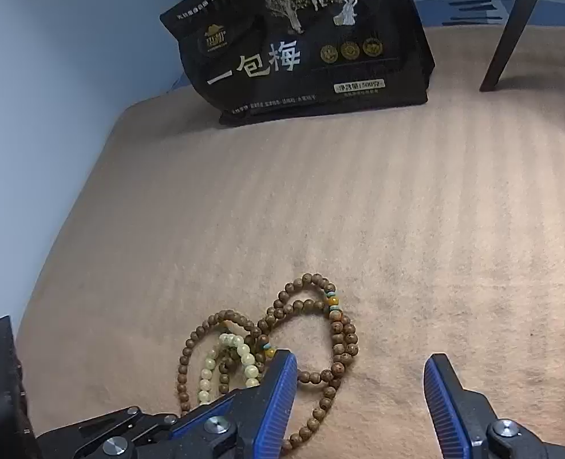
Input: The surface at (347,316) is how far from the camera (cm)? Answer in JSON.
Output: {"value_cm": 19.6}
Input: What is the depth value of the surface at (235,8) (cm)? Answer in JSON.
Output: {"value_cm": 28.6}
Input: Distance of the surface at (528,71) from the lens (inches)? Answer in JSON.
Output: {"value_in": 9.7}
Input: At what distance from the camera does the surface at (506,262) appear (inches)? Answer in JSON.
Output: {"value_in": 6.6}
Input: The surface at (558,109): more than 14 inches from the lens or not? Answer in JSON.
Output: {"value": false}
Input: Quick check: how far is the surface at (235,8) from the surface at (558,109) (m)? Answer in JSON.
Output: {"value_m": 0.298}
